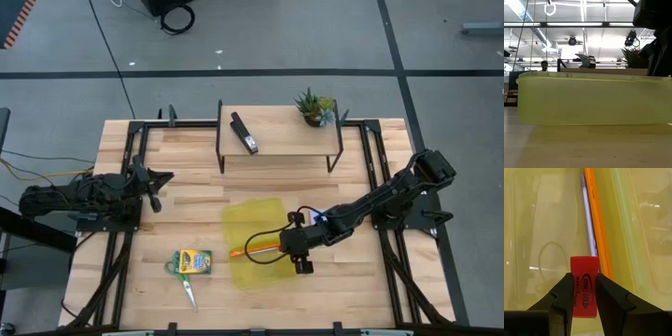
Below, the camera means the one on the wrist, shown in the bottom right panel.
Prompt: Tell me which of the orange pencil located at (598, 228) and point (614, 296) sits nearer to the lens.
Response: Point (614, 296).

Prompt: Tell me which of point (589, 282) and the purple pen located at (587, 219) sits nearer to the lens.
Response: Point (589, 282).

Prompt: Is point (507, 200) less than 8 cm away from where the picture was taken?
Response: No.

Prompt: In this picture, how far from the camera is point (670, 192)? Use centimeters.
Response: About 20.7 cm.

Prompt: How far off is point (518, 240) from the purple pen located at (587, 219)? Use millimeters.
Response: About 87 mm.

